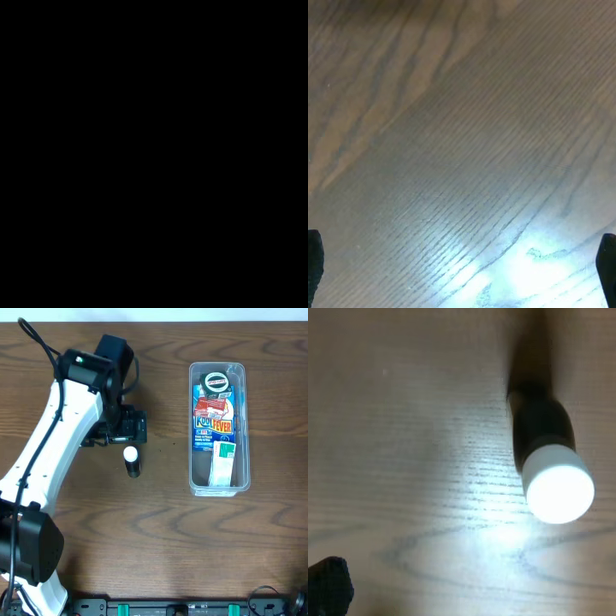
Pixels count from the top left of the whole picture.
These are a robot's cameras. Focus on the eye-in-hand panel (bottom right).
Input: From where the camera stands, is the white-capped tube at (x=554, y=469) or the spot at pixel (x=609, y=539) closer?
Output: The white-capped tube at (x=554, y=469)
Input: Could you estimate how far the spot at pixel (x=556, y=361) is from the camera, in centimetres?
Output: 21.7 cm
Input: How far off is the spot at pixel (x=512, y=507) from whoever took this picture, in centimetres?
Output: 26.9 cm
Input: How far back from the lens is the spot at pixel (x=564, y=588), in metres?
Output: 0.305 m
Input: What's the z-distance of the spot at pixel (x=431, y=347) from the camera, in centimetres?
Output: 21.9 cm
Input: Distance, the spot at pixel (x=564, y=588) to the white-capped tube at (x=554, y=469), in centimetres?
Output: 21.6 cm
